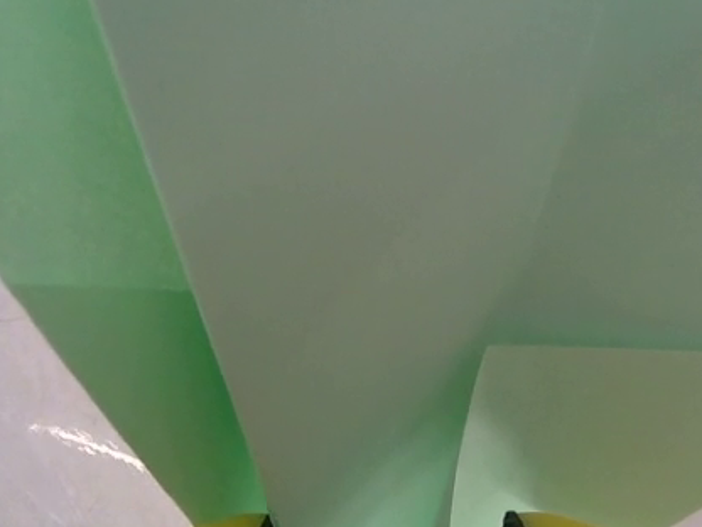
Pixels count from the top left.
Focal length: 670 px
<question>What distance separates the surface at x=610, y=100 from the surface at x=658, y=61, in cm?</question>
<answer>Somewhere around 0.7 centimeters.</answer>
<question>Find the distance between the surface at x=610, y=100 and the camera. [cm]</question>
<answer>The surface at x=610, y=100 sits about 8.2 centimeters away.</answer>
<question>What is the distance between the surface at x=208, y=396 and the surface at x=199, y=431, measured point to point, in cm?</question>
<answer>It comes to 0.6 centimeters.</answer>
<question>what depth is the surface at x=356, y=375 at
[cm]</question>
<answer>That's 9.6 centimeters.</answer>
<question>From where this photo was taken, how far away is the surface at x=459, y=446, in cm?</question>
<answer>Around 10.3 centimeters.</answer>
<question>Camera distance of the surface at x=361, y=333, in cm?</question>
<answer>The camera is 9.4 centimeters from the surface at x=361, y=333.</answer>
